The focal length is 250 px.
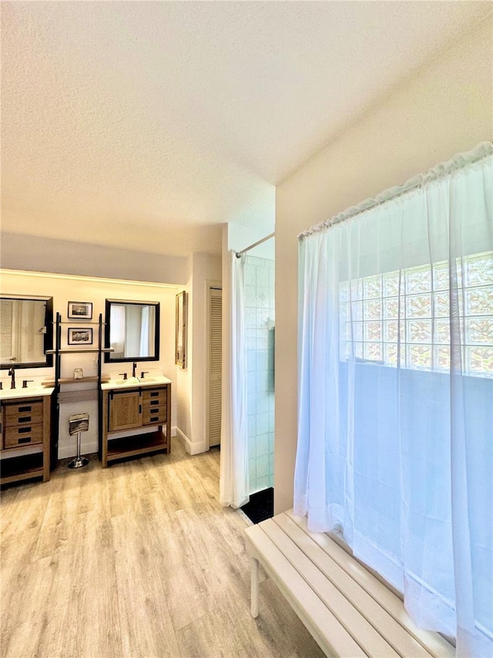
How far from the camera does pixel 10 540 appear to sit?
182 centimetres

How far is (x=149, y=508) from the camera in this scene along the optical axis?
7.14ft

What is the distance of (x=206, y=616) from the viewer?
1.31 metres

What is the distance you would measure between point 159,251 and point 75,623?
3129 millimetres

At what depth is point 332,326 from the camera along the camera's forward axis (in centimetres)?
131

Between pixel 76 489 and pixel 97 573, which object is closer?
pixel 97 573

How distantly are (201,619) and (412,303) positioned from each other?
1868mm

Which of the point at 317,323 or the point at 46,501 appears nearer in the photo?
the point at 317,323

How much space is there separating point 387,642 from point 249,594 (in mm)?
887

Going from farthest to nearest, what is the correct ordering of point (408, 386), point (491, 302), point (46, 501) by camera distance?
point (46, 501), point (408, 386), point (491, 302)

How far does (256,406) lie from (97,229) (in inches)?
94.2

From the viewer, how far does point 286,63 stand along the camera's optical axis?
96 centimetres

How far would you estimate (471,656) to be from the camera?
749 mm

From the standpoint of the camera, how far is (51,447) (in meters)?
2.70

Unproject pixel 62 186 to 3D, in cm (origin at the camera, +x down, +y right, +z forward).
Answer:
(-102, -131, 178)

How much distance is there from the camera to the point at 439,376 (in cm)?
90

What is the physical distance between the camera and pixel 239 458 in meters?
2.19

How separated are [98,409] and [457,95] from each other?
4.04m

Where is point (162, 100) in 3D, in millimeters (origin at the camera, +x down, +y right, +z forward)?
(-1026, -380, 1120)

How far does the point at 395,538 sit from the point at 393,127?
1.74m

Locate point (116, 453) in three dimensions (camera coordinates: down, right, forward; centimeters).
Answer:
(146, -152, 292)

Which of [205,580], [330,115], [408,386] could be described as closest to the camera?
[408,386]

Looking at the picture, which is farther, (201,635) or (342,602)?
(201,635)
